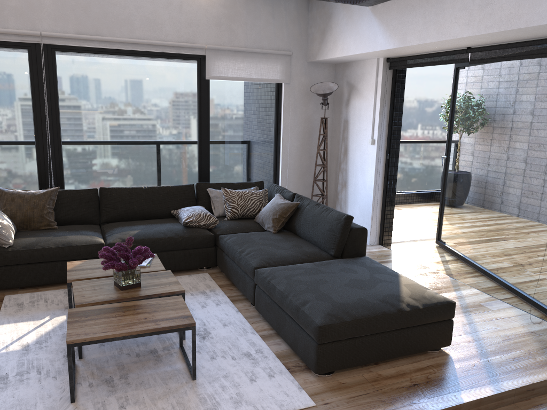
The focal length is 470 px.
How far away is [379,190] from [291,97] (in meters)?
1.55

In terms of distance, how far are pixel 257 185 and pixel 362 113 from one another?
57.2 inches

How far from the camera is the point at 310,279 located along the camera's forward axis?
3228 millimetres

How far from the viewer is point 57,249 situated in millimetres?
3877

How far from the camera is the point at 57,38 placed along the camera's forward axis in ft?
15.1

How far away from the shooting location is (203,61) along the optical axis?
526 cm

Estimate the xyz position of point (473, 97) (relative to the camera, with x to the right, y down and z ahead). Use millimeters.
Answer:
(2044, -1174, 4839)

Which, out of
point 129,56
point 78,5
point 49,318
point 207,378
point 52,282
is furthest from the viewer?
point 129,56

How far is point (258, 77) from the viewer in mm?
5491

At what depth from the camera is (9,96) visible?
15.2 feet

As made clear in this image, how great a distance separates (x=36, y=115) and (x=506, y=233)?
183 inches

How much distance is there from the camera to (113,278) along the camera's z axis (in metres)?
3.19

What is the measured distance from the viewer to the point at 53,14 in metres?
4.56

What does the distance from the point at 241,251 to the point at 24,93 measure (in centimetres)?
278

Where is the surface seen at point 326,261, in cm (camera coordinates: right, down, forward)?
(41, 38, 369)

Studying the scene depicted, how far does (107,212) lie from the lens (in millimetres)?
4632

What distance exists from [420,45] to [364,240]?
1.69 meters

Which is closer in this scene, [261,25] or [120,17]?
[120,17]

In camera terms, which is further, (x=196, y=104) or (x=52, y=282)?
(x=196, y=104)

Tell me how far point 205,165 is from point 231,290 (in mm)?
2015

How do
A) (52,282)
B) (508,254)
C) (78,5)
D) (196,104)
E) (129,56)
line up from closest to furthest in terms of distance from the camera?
(52,282) → (508,254) → (78,5) → (129,56) → (196,104)

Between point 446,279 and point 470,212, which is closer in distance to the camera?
point 446,279

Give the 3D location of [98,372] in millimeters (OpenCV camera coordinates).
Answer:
(-1000, 915, 2707)
